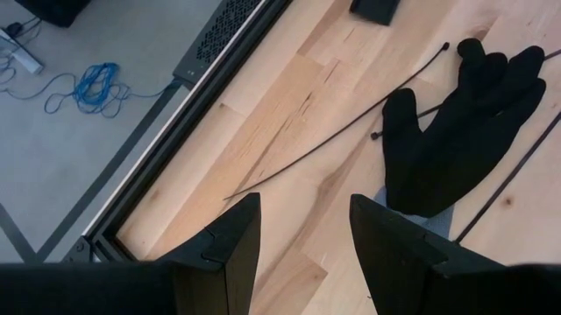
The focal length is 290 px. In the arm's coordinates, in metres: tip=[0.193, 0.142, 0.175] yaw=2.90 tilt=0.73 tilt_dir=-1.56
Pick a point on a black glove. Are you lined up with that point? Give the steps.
Black glove: at (464, 131)
Going straight down, the gripper lands at: (335, 244)
Gap right in the image ≈ 0.124 m
Gap up in the image ≈ 0.095 m
Image right, in the arm's axes = (cos(yaw), sin(yaw)) = (cos(2.90), sin(2.90)) = (-0.971, 0.239)
Image up, in the arm's axes = (-sin(yaw), cos(yaw)) = (-0.239, -0.971)
Move = gap right × image right + gap up × image up = 0.124 × (-0.971, 0.239) + 0.095 × (-0.239, -0.971) = (-0.143, -0.063) m
New position = tip + move = (0.193, 0.142) + (-0.143, -0.063) = (0.050, 0.079) m
Distance to move = √((-0.143)² + (-0.063)²) = 0.156 m
Lined up (within 0.02 m)? 0.156 ≥ 0.02, so no
